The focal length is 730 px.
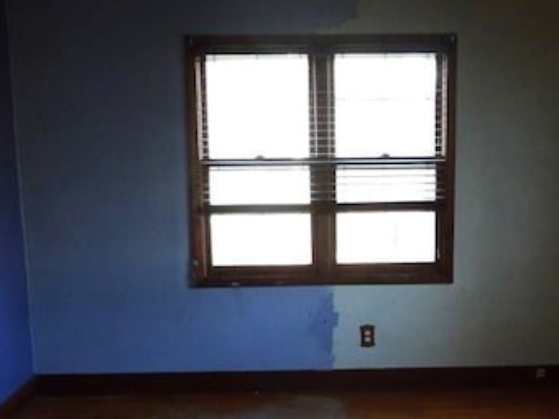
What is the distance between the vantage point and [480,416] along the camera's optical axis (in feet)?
12.2

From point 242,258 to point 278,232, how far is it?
0.26 m

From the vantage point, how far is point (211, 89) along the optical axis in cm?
413

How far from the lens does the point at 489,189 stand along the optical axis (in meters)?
4.09

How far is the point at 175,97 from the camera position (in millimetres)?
4111

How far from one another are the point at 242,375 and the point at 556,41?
2575 mm

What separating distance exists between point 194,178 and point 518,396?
7.20 feet

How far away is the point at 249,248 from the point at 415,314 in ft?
3.38

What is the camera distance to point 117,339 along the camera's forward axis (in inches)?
168

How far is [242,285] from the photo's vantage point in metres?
4.19

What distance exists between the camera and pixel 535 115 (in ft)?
13.3

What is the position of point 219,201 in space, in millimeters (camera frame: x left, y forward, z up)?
(336, 4179, 44)

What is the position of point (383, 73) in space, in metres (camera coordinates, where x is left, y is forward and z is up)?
(-0.58, 4.06, 0.75)

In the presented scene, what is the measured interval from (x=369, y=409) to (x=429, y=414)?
0.33 m

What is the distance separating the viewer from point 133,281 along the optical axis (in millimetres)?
4223

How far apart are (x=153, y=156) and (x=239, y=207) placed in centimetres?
55

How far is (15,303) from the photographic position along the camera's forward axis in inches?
160

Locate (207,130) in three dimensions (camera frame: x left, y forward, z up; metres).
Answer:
(0.39, 4.15, 0.44)
